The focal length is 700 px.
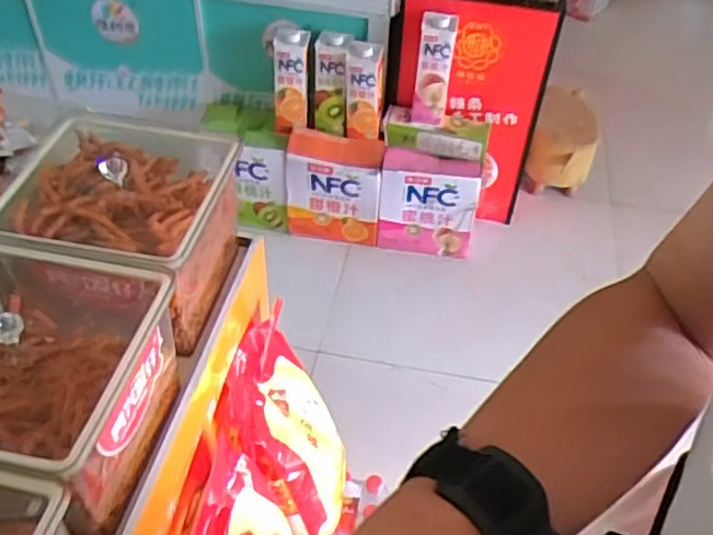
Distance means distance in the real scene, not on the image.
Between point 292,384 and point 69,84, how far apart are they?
52.01 inches

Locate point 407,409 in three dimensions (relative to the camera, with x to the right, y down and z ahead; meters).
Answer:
(0.133, 0.365, 1.801)

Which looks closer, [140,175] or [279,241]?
[140,175]

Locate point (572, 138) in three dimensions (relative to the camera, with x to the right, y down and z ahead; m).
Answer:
(0.645, -0.384, 2.094)

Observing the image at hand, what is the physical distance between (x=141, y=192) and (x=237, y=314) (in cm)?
24.8

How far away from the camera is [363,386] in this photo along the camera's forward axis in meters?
1.776

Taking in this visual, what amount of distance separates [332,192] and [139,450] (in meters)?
1.225

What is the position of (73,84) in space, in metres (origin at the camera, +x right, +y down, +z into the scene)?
(-0.793, -0.512, 1.997)

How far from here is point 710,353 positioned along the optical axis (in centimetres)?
35.3

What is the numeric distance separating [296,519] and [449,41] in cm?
111.5

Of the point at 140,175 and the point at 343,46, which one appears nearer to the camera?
the point at 140,175

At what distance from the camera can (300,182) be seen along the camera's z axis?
1915mm

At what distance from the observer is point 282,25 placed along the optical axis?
171.7 centimetres

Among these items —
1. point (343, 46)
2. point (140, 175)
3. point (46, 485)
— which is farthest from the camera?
point (343, 46)

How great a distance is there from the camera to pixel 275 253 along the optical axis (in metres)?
1.997

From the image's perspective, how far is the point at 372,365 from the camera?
1.771 metres

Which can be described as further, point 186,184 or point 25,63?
point 25,63

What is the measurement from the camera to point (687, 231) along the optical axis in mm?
349

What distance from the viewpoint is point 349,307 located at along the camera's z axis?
2.091m

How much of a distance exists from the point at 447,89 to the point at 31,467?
1.386 meters

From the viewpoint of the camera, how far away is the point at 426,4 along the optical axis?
5.240 ft

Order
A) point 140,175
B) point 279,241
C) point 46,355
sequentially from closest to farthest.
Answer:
1. point 46,355
2. point 140,175
3. point 279,241

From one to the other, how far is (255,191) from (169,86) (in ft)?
1.276
